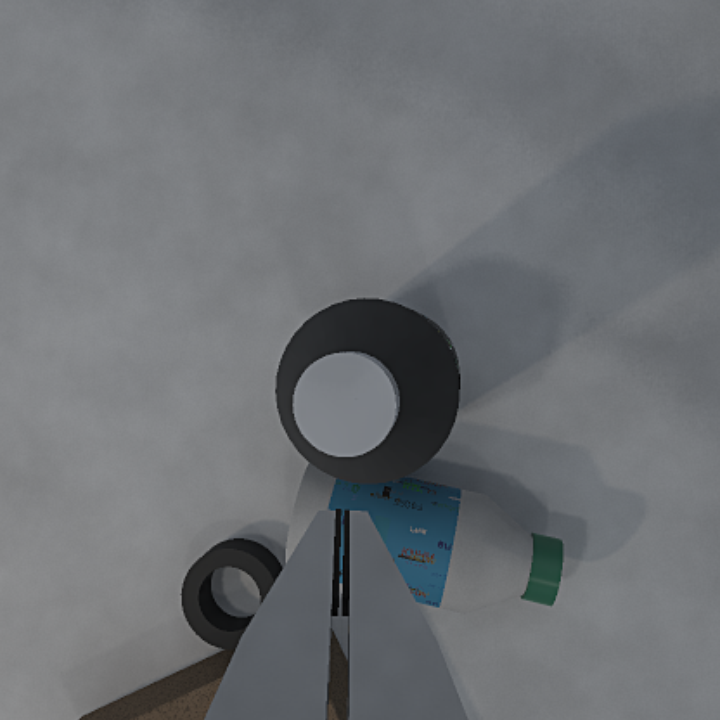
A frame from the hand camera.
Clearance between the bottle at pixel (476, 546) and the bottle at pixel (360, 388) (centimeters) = 1.2
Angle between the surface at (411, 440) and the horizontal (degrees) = 59
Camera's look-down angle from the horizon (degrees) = 82
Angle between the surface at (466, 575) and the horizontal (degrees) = 6
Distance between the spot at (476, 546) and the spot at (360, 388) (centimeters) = 14.4
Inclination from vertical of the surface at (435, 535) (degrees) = 67
